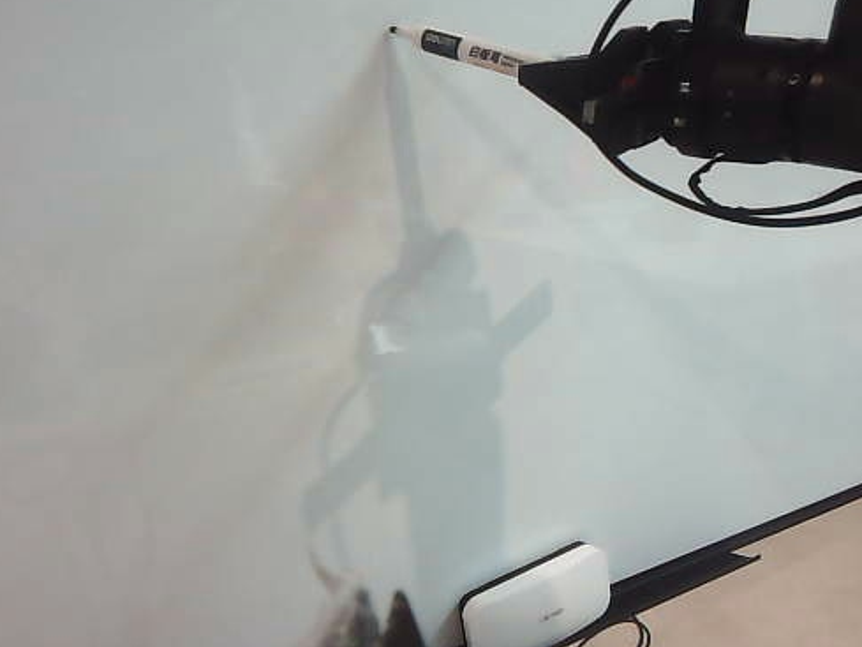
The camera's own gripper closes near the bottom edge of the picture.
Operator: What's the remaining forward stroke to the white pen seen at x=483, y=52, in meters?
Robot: ~0.413 m
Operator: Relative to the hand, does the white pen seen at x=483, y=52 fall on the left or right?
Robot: right
